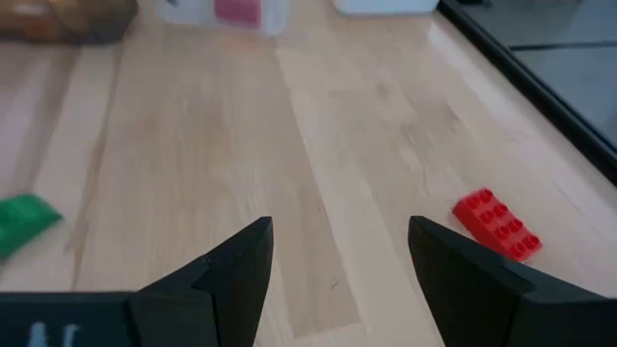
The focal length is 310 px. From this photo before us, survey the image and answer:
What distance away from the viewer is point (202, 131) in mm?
298

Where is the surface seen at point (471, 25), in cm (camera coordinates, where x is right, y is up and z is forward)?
(24.0, 22.3, 46.1)

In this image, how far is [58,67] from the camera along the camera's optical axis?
33.7 centimetres

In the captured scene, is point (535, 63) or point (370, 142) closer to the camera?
point (370, 142)

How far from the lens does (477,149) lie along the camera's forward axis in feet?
1.047

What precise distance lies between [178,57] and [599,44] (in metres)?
3.079

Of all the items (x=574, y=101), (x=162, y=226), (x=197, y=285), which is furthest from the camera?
(x=574, y=101)

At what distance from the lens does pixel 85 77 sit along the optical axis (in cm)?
33.1

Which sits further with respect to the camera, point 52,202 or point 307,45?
point 307,45

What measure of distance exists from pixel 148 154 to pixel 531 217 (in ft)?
1.121

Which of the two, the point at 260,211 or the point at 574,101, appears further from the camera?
the point at 574,101

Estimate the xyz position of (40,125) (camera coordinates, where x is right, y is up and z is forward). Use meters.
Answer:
(-0.248, 0.046, 0.284)

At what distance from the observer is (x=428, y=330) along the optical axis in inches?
8.17

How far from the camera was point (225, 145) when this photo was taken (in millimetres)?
290

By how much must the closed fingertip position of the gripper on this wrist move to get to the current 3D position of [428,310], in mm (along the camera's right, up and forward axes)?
(71, -75, 106)

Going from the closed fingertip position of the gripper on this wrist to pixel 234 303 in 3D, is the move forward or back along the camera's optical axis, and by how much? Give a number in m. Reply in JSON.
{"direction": "back", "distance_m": 0.040}

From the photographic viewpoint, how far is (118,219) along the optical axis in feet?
0.771

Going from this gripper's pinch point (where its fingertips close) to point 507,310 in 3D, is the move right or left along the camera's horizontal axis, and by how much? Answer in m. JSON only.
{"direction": "right", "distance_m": 0.028}

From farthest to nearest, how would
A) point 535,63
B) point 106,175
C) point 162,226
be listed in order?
point 535,63 → point 106,175 → point 162,226

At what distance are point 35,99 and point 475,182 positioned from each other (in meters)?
0.432

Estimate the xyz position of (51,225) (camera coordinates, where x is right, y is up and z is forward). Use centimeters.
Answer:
(-18.9, -3.6, 22.7)

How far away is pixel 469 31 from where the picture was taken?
0.461m

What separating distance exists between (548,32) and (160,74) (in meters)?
2.946

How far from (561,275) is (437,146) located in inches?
5.81

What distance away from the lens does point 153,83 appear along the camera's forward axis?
1.097 ft

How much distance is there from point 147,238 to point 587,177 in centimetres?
40.7

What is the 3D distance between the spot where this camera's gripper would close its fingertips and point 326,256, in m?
0.130
